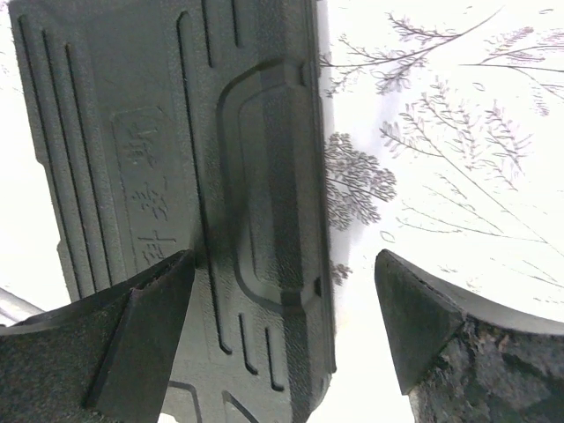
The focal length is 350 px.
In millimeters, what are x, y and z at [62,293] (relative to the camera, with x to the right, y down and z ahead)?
(-191, 66, 292)

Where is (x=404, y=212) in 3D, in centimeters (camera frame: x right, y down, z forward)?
(6.3, -0.1, 18.1)

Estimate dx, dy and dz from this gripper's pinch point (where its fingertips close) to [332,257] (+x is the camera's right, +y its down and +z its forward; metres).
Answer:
(0.028, 0.006, 0.051)

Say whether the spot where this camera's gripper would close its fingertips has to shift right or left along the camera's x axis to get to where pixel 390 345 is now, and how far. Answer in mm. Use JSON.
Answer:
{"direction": "right", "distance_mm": 40}

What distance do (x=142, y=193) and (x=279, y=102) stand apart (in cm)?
7.6

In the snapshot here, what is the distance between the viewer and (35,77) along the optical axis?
0.16 m

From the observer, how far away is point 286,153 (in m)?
0.13

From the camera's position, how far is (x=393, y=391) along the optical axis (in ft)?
0.67

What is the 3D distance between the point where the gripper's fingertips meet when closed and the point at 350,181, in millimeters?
64

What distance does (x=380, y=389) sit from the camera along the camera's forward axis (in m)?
0.21

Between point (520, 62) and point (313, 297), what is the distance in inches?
5.41

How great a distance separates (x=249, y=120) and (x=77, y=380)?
0.10 meters

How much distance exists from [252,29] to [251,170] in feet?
0.16

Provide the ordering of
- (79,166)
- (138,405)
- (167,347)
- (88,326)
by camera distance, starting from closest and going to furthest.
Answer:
(88,326)
(138,405)
(167,347)
(79,166)

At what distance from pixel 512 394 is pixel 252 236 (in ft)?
0.32

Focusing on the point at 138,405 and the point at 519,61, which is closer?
the point at 138,405

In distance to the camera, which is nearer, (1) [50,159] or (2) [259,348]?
(2) [259,348]

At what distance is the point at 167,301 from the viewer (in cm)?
11.7

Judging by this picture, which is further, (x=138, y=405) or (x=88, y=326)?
(x=138, y=405)

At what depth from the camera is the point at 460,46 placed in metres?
0.16

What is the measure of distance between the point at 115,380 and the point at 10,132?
0.916 feet

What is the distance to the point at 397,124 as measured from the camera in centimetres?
17.3

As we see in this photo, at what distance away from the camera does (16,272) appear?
30.8 centimetres

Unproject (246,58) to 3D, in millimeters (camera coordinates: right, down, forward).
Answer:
(-14, -56, 123)

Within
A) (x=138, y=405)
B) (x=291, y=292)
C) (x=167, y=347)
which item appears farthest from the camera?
(x=291, y=292)

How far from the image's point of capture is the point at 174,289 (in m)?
0.12

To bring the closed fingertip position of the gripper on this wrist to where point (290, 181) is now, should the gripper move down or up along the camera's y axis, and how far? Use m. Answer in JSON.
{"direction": "up", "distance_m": 0.031}
